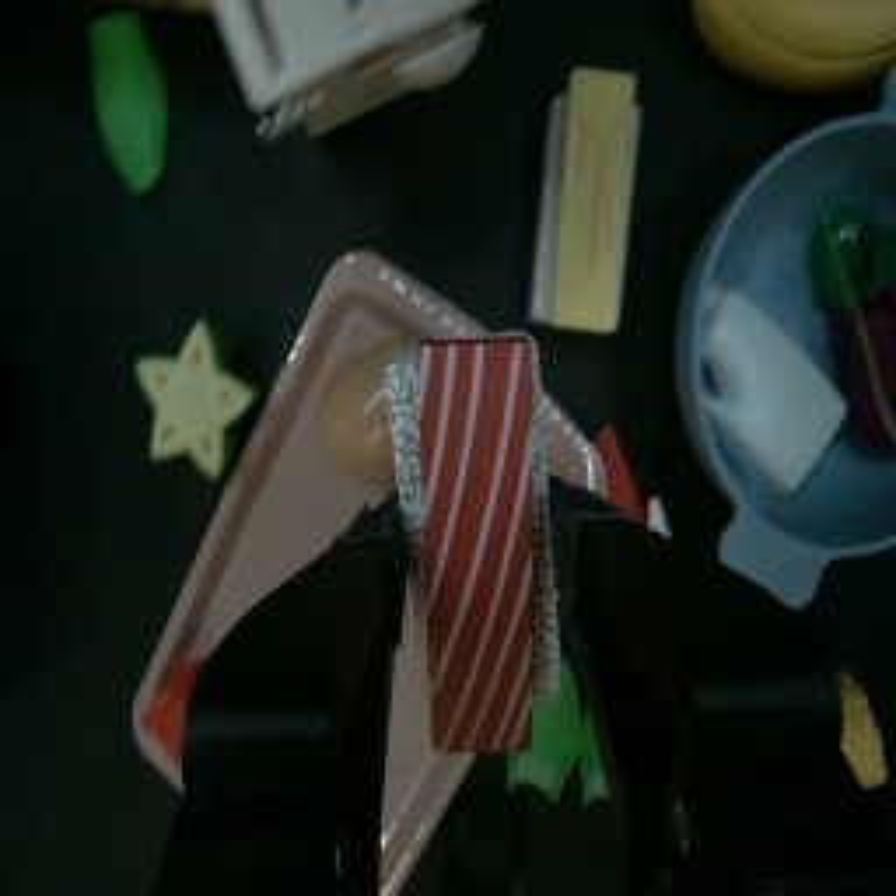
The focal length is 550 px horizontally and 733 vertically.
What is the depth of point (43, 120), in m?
0.264
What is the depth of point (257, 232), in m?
0.261
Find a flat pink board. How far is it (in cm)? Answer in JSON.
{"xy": [288, 526], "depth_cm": 26.9}
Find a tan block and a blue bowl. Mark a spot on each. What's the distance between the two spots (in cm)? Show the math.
Tan block: pixel (593, 194), depth ≈ 21.9 cm
Blue bowl: pixel (813, 351), depth ≈ 24.1 cm
Offset in the image plane ≈ 11.3 cm
Depth offset = 24.1 - 21.9 = 2.2 cm
Total distance = √(offset in the image plane² + depth offset²) = √(11.3² + 2.2²) = 11.5 cm
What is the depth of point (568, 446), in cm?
24.7
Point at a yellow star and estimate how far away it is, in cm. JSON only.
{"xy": [194, 397], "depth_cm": 23.9}
